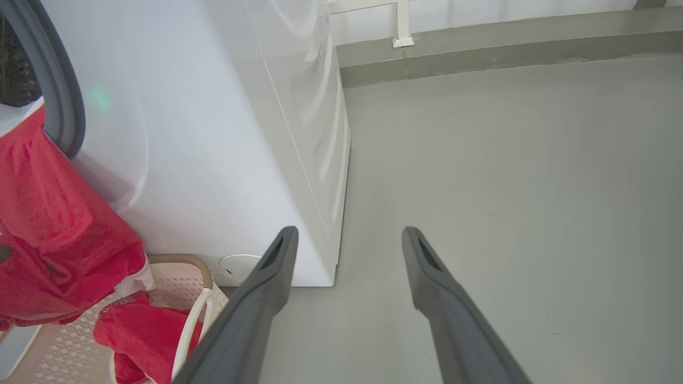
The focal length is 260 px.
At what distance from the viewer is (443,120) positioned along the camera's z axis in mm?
759

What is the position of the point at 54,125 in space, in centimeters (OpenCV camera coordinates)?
(-28.3, -8.8, 24.5)

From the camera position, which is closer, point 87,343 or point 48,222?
point 48,222

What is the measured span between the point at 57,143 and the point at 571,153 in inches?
35.11

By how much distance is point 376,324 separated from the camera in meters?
0.42

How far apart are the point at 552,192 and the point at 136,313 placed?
0.77 metres

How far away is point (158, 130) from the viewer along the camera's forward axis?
224mm

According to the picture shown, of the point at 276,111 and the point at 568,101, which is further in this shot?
the point at 568,101

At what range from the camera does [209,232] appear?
1.113 feet

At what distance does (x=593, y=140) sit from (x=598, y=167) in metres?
0.10

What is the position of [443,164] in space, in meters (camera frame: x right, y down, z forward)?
(0.247, -0.121, 0.637)

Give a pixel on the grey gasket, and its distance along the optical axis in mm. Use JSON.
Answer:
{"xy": [59, 96], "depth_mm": 221}

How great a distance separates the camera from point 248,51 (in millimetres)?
196

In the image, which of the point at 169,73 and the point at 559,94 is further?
the point at 559,94

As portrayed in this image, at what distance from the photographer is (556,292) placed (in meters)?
0.40

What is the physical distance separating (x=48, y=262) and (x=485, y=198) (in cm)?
69.5

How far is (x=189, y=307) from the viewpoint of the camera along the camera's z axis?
0.47 meters

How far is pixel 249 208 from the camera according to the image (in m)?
0.30
